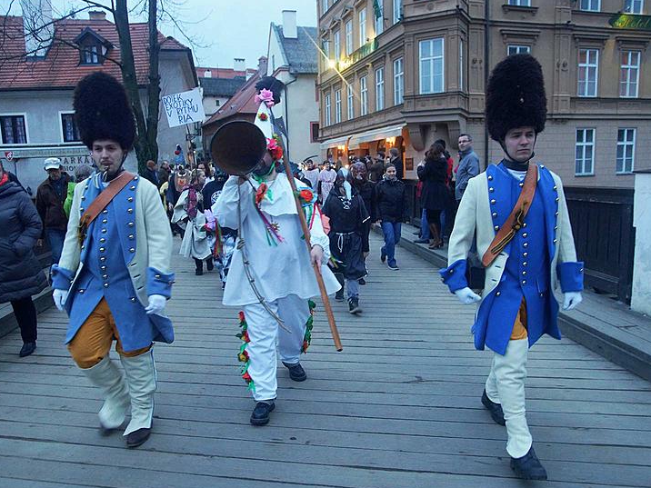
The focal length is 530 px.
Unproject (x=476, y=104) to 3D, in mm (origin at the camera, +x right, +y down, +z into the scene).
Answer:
(5977, -5498, 21250)

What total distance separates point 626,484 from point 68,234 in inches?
135

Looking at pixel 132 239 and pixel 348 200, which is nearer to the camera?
pixel 132 239

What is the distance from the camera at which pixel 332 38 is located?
31.4 meters

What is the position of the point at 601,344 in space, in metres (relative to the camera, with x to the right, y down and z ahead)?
(2.40, 0.88, 4.68)

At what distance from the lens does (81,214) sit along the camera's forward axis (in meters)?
3.21

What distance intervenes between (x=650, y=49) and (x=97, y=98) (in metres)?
27.3

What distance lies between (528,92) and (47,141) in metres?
26.2

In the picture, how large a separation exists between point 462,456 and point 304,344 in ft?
5.05

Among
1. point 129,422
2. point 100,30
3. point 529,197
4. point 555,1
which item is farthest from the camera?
point 100,30

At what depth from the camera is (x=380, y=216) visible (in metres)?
8.70

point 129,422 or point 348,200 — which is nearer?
point 129,422

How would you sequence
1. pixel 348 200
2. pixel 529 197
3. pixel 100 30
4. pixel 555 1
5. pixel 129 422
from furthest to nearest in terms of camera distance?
pixel 100 30 > pixel 555 1 > pixel 348 200 > pixel 129 422 > pixel 529 197

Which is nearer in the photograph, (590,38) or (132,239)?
(132,239)

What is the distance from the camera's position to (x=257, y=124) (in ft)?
12.1

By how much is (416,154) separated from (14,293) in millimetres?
19443

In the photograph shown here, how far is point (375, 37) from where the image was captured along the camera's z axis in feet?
80.0

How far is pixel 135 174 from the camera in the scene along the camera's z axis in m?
3.28

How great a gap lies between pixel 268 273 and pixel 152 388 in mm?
1067

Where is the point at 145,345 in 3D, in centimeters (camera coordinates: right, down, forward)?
(-108, 61, 319)

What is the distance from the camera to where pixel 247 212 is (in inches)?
146

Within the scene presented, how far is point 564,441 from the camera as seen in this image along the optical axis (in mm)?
3228

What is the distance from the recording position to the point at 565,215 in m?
3.06
